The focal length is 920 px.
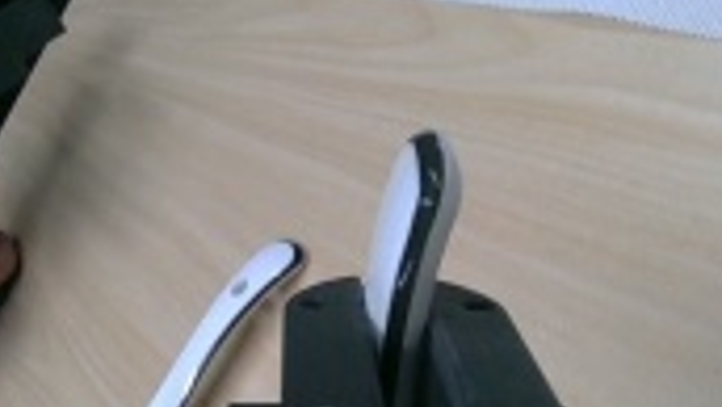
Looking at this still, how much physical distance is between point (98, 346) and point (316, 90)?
0.129 m

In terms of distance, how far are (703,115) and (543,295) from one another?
0.163ft

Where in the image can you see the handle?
(409, 274)

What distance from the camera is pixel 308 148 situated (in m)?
0.296

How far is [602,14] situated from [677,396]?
0.326 feet

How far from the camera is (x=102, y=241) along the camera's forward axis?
14.87 inches

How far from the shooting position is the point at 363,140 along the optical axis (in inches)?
10.91

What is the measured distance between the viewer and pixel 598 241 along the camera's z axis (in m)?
0.201

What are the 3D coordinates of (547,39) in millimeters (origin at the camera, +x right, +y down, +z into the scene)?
(47, -41, 239)

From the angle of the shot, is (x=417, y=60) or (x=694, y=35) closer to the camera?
(x=694, y=35)

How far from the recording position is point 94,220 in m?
0.392

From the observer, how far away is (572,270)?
202 mm

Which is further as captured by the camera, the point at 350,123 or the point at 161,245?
the point at 161,245

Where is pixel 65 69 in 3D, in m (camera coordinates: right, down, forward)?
(-0.167, -0.075, 0.511)

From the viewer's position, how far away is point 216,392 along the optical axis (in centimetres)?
27.2

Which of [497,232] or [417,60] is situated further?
[417,60]

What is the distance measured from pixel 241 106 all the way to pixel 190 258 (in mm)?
61

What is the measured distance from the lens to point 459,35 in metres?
0.267
